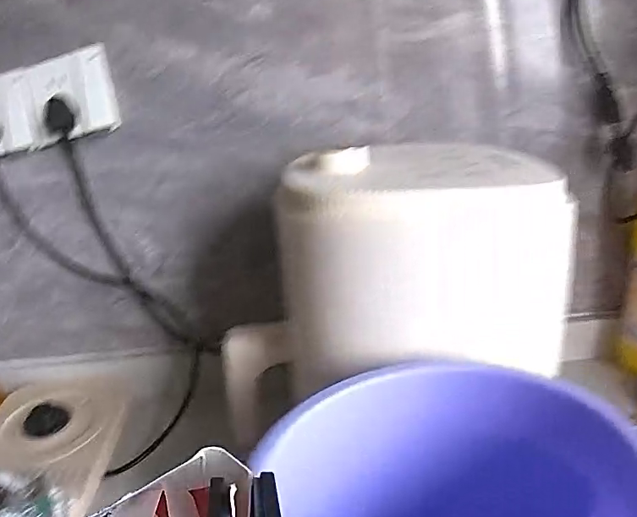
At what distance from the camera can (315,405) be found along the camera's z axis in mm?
254

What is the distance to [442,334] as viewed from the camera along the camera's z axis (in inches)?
11.91

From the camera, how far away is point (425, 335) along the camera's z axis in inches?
11.93

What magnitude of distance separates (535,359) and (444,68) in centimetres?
29.3

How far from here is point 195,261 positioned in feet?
1.73

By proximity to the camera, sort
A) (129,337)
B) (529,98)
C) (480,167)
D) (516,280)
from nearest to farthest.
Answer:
(516,280), (480,167), (529,98), (129,337)

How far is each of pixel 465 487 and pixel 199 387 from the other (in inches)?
13.79

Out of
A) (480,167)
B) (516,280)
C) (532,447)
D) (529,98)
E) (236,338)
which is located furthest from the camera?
(529,98)

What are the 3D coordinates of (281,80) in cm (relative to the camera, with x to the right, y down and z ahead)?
(-3.0, -17.0, 47.3)

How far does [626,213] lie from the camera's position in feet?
1.70

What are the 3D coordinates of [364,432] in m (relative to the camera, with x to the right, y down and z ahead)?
(0.027, 0.094, 0.273)

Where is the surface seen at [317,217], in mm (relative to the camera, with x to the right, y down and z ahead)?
(0, -23, 297)

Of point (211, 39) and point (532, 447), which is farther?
point (211, 39)

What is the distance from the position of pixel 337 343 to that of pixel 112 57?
0.35 meters

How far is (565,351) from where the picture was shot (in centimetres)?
56.2

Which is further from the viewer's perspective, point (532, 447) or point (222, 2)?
point (222, 2)

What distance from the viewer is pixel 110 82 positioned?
18.09 inches

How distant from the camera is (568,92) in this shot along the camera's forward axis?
48.2 cm

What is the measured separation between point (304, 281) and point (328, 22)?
275 mm

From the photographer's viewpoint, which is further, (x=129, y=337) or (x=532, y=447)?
(x=129, y=337)

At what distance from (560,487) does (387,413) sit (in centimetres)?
11.2

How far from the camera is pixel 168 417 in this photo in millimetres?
514

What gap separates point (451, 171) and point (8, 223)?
1.486ft
